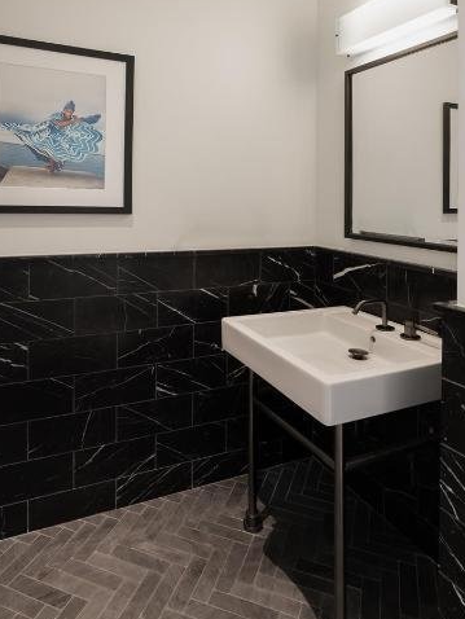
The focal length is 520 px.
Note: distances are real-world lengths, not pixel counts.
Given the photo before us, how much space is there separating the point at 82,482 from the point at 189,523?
0.56 metres

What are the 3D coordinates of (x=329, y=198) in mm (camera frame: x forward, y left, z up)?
(2903, -538, 620)

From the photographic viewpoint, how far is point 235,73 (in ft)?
8.90

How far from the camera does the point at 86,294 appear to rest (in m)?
2.47

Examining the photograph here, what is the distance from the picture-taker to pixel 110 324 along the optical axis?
2540 mm

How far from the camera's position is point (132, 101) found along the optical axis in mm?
2472

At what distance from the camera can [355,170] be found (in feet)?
8.81

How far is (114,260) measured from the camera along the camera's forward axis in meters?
2.52

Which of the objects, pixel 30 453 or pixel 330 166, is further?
pixel 330 166

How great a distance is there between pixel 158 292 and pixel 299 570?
4.64 ft

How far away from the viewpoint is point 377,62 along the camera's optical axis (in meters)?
2.46

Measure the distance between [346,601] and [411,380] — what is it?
0.88 meters

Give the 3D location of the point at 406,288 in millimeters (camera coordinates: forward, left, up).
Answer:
(2377, -783, 100)

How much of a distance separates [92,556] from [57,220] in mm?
1510

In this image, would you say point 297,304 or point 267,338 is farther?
point 297,304

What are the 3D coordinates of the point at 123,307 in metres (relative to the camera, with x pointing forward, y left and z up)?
(2.56, 0.54, 0.01)

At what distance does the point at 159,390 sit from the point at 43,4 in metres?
1.88

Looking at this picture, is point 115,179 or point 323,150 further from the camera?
point 323,150

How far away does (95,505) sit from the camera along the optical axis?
2584 mm

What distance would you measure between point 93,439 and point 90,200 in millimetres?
1158

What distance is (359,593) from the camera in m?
2.11
